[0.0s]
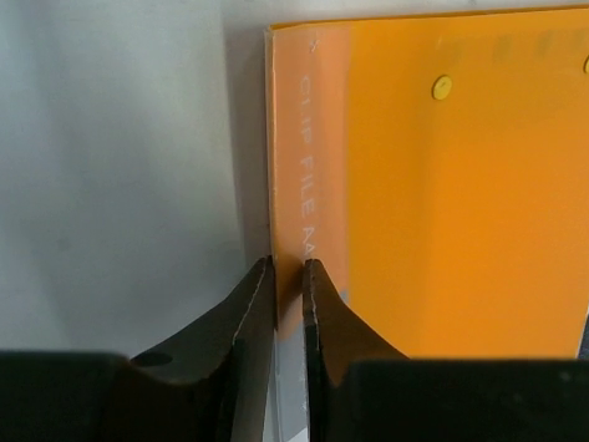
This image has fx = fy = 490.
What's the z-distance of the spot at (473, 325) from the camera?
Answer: approx. 23.7 cm
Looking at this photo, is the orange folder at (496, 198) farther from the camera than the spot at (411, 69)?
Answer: yep
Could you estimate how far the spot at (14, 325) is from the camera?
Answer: approx. 11.7 cm
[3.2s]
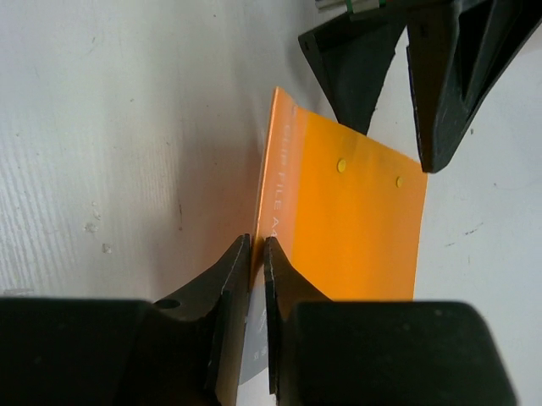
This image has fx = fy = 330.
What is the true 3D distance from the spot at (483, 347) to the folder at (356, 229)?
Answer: approx. 17.3 cm
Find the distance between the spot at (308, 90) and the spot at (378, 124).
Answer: approx. 7.9 cm
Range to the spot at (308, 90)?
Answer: approx. 27.0 cm
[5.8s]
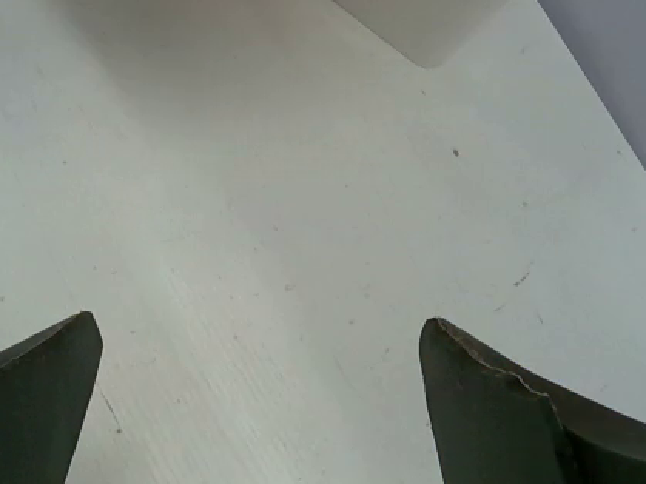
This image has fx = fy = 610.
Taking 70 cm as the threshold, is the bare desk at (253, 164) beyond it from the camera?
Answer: nope
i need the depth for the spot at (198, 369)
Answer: approx. 33.1 cm
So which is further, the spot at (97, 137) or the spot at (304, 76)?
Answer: the spot at (304, 76)
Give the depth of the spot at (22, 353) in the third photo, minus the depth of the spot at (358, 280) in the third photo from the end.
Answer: -6.9 cm
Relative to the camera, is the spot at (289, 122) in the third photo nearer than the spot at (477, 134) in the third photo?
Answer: yep
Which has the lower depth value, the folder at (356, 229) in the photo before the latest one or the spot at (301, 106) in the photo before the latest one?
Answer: the folder at (356, 229) in the photo before the latest one
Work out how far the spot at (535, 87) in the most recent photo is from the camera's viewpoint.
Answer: approx. 57.1 cm
